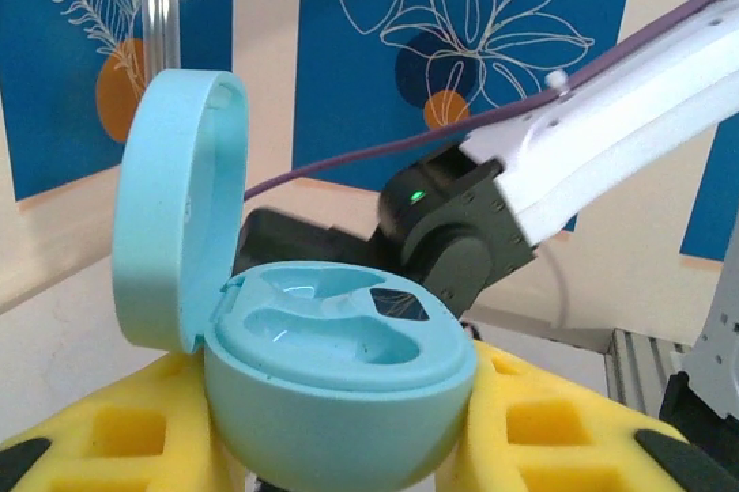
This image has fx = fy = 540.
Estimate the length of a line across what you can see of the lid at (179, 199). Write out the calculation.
Physical size ≈ 3.7 cm
Endpoints: (160, 347), (196, 71)
Size in the image = √((196 - 160)² + (347 - 71)²) = 278 px
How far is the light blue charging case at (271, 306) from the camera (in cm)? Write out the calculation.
Physical size ≈ 5.6 cm
Endpoints: (126, 146), (424, 474)
Size in the image = √((424 - 126)² + (474 - 146)²) = 443 px
Depth = focal length · physical size / size in the image = 540 · 5.6 / 443 = 6.8 cm
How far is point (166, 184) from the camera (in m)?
0.064
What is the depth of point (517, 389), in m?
0.072
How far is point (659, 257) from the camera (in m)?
0.671
